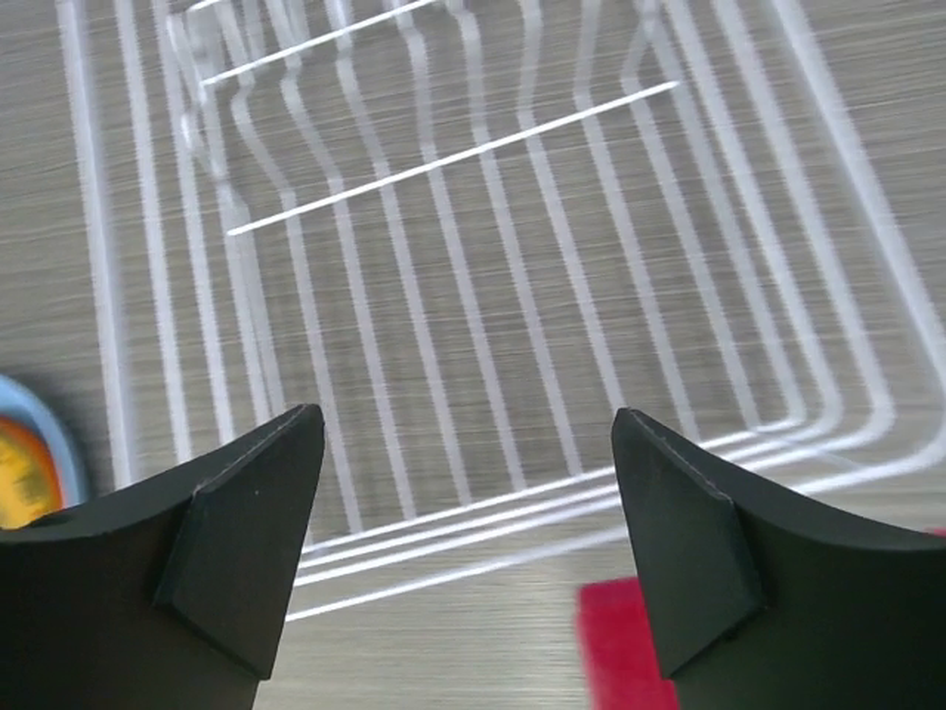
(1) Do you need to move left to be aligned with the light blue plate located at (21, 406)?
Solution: Yep
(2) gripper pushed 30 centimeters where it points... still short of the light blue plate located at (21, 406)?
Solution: Nope
